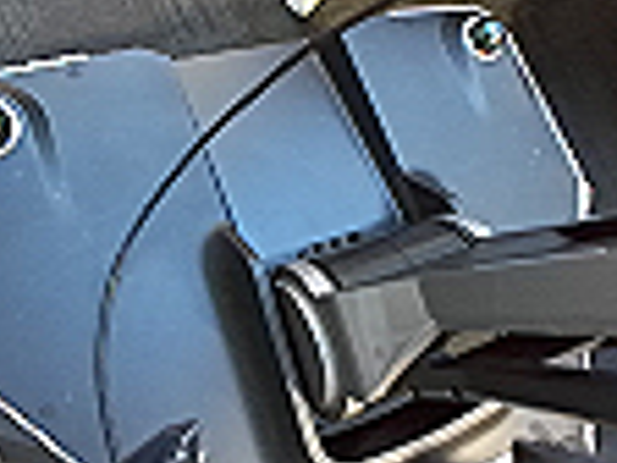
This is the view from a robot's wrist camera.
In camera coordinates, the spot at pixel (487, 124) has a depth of 0.59 metres.
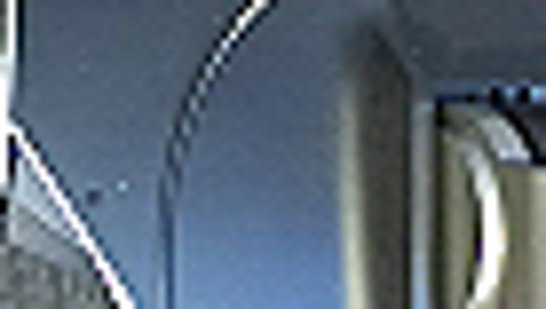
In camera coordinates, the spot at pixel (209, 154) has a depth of 0.42 metres.
